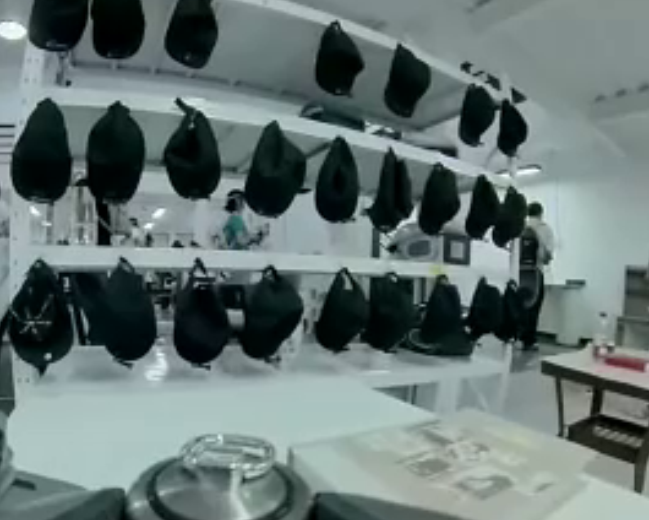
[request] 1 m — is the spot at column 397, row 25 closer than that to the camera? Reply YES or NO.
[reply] NO.
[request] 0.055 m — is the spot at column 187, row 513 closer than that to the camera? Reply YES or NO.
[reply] NO.
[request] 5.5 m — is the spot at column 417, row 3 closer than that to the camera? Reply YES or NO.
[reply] YES.
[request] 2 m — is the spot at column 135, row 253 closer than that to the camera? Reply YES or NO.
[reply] YES.
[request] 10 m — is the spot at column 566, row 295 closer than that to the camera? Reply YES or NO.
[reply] YES.
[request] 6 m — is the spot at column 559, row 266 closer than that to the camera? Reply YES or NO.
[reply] YES.
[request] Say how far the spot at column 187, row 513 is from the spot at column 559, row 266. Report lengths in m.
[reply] 5.68 m.
